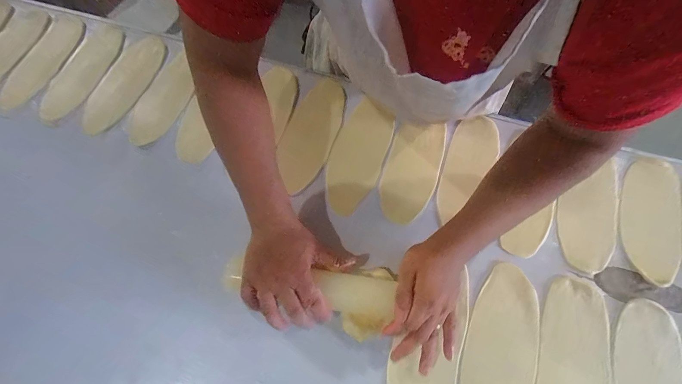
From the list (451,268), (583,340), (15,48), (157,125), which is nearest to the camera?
(451,268)

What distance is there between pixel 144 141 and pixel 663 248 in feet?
2.794

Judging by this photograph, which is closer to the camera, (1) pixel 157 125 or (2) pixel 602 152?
(2) pixel 602 152

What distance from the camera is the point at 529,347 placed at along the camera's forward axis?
0.418 metres

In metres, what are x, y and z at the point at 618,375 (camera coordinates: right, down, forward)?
(0.362, 0.240, 0.406)

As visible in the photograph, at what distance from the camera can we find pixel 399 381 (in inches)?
16.20

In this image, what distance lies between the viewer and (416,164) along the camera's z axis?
1.747 feet

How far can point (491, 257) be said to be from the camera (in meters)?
0.464

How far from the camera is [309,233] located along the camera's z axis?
0.425m

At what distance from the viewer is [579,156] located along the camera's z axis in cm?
35.5

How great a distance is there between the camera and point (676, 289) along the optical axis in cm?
44.9

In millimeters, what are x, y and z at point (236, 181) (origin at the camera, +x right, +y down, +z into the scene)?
(-139, -15, 416)

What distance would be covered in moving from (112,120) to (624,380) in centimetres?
87.8

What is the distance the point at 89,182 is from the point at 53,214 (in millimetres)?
66

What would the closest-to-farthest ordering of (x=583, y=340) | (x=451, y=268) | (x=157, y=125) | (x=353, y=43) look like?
(x=353, y=43)
(x=451, y=268)
(x=583, y=340)
(x=157, y=125)

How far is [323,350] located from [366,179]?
0.875ft

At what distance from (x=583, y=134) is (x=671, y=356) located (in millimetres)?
330

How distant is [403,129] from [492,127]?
0.154 meters

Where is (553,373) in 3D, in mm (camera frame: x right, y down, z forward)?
(277, 236, 406)

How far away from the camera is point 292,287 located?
0.385m

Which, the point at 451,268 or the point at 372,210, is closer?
the point at 451,268

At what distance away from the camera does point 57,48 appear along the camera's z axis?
0.708 meters

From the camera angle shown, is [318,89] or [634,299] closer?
[634,299]
